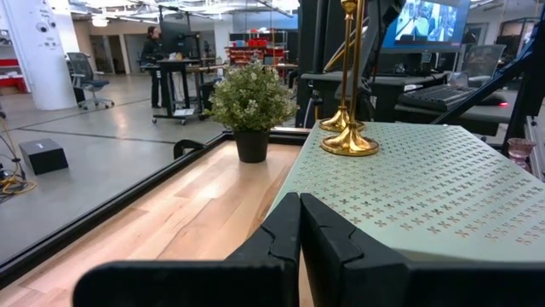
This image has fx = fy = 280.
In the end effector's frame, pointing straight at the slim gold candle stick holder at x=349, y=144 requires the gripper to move down.
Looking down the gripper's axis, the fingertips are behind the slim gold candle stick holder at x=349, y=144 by 20 cm.
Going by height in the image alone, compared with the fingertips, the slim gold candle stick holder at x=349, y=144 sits higher.
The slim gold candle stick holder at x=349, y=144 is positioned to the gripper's right.
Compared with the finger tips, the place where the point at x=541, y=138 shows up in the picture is higher.
